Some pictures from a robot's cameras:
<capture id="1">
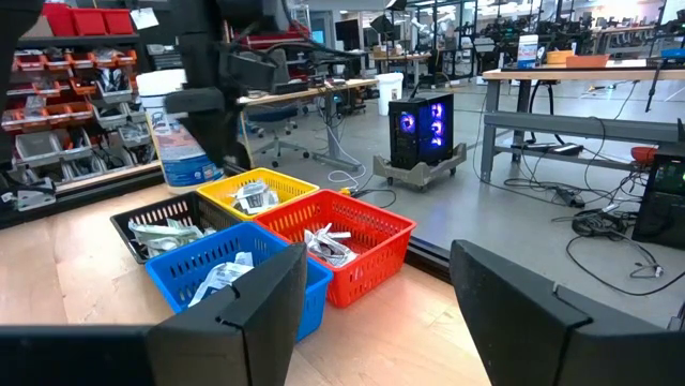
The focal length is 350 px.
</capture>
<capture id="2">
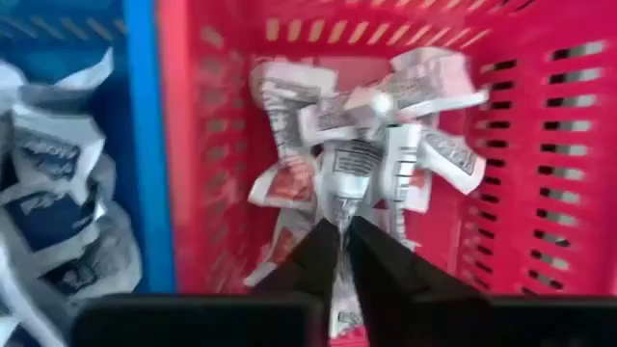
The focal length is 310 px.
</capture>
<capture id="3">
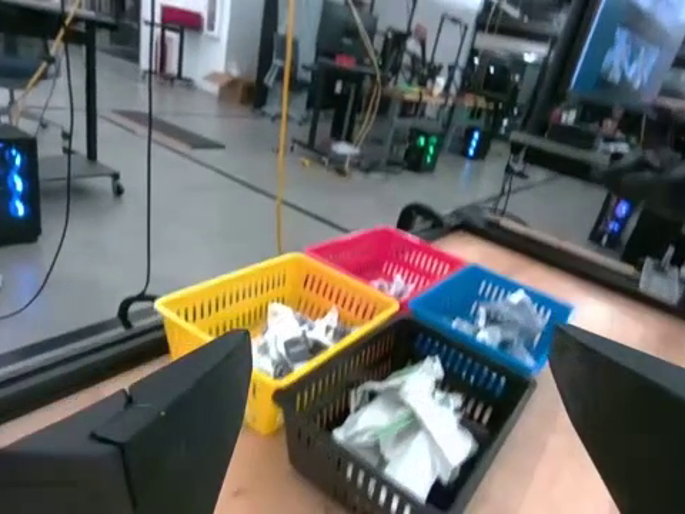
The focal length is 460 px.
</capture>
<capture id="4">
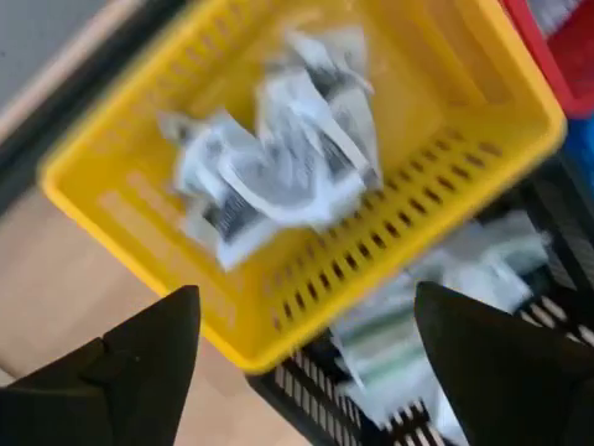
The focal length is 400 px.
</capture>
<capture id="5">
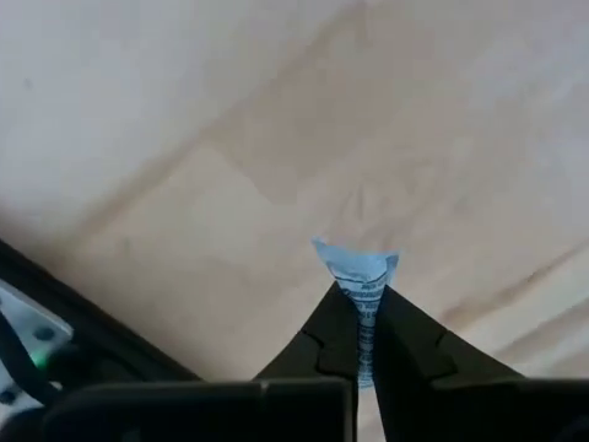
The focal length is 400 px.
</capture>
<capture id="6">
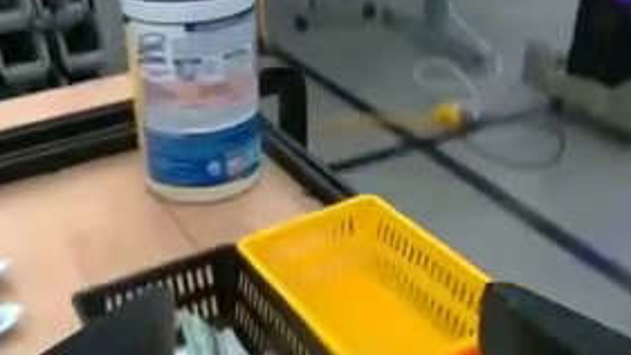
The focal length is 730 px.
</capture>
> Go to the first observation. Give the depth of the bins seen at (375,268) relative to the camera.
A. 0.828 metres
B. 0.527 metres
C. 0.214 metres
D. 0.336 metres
D
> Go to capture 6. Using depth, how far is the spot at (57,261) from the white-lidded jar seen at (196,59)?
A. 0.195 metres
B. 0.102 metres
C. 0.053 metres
A
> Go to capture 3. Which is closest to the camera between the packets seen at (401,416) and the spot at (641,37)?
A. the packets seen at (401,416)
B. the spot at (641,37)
A
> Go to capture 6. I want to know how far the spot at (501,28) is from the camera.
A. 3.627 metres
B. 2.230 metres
A
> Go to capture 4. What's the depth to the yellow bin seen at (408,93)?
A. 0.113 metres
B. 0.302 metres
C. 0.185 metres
C
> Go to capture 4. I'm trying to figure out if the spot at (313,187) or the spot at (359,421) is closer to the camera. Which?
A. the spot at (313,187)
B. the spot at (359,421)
A
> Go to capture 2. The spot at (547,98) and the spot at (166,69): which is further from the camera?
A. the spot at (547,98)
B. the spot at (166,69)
A
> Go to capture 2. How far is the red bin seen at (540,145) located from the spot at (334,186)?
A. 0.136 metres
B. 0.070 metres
B
